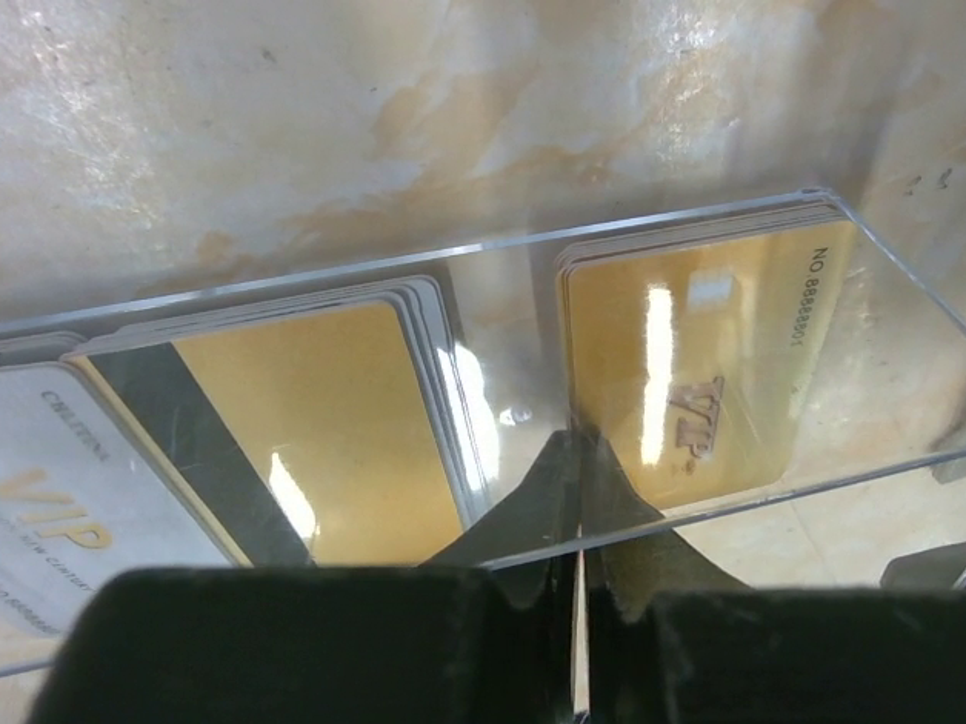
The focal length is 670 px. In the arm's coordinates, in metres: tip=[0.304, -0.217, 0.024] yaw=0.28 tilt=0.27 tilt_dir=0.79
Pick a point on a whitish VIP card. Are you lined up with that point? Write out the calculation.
Whitish VIP card: at (48, 511)
Going straight down, the gripper lands at: (567, 421)
Error right in the image ≈ -0.108 m
Error up in the image ≈ 0.004 m
Image right, in the arm's axes = (cos(yaw), sin(yaw)) = (cos(0.28), sin(0.28)) = (0.961, 0.276)
Image up, in the arm's axes = (-sin(yaw), cos(yaw)) = (-0.276, 0.961)
Move = error right × image right + error up × image up = -0.108 × (0.961, 0.276) + 0.004 × (-0.276, 0.961) = (-0.105, -0.026) m
Goal = tip + move = (0.304, -0.217) + (-0.105, -0.026) = (0.199, -0.243) m
Length of the move = √((-0.105)² + (-0.026)²) = 0.108 m
Lined up (within 0.02 m)? 0.108 ≥ 0.02, so no
